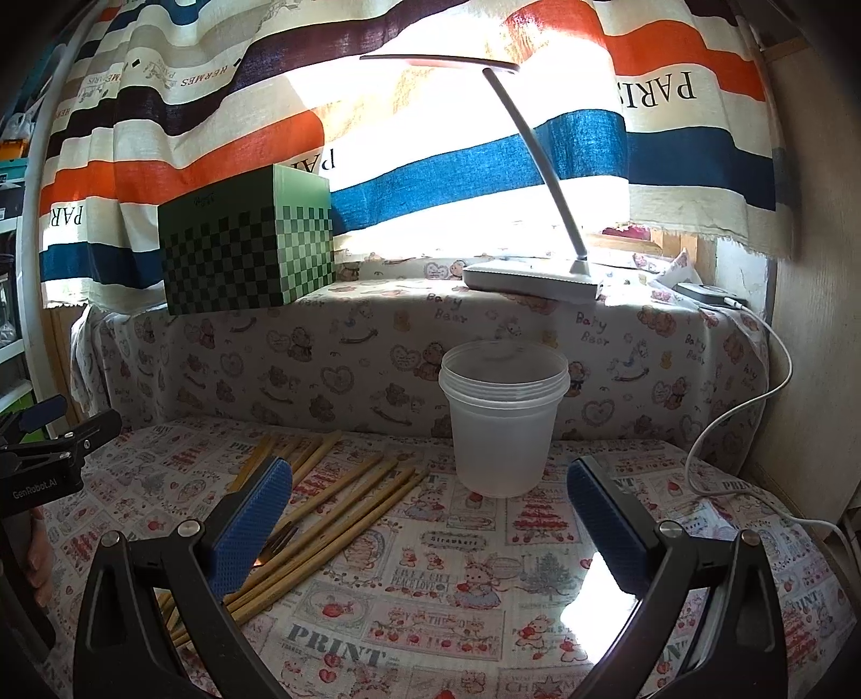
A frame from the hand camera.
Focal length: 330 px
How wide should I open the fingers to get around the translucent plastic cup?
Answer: To grasp the translucent plastic cup, the gripper must open about 75mm.
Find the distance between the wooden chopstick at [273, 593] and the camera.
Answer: The range from the camera to the wooden chopstick at [273, 593] is 145mm.
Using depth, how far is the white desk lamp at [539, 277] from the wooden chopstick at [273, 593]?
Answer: The straight-line distance between the white desk lamp at [539, 277] and the wooden chopstick at [273, 593] is 304mm.
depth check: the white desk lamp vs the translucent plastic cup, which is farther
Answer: Of the white desk lamp and the translucent plastic cup, the camera is farther from the white desk lamp.
